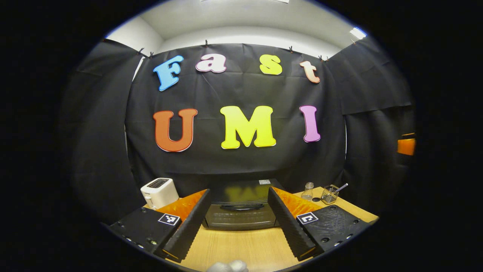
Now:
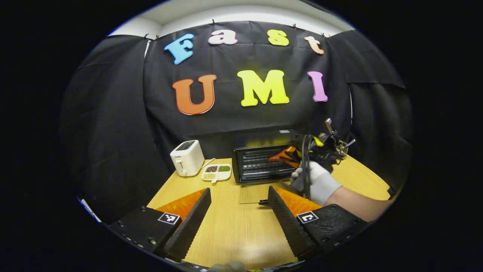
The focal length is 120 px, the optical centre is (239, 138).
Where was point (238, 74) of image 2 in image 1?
[221, 110]
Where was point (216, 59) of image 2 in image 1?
[200, 90]
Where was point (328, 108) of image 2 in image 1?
[320, 148]
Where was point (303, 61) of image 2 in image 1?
[296, 94]
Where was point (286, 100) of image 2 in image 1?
[273, 143]
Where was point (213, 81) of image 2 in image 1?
[193, 116]
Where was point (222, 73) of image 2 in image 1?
[204, 107]
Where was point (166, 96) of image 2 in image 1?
[147, 126]
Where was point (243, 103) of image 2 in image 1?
[223, 145]
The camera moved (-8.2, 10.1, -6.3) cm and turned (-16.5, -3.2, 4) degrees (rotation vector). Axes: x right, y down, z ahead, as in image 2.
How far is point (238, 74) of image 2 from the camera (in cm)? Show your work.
Same point in image 1: (221, 110)
Lens distortion: too large to triangulate
Depth ≈ 68.2 cm
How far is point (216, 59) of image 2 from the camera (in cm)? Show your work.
Same point in image 1: (200, 90)
Lens distortion: too large to triangulate
Depth ≈ 63.7 cm
